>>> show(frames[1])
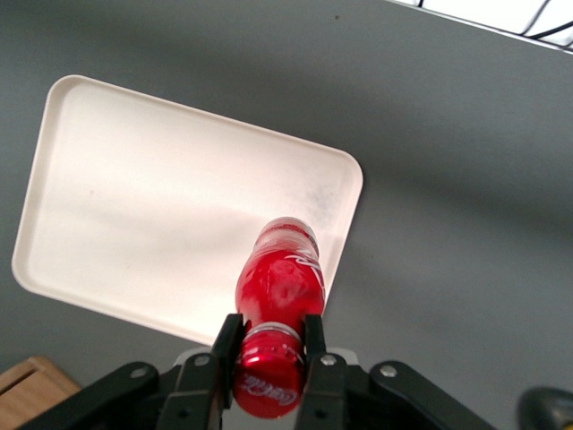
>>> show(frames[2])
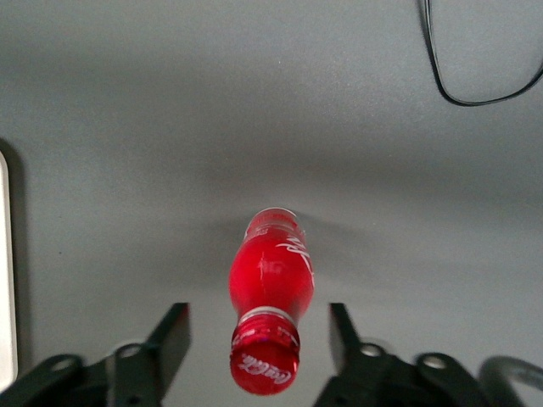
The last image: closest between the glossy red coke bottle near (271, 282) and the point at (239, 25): the glossy red coke bottle near (271, 282)
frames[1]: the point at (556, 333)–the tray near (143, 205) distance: 529 millimetres
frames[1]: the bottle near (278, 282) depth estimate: 168 millimetres
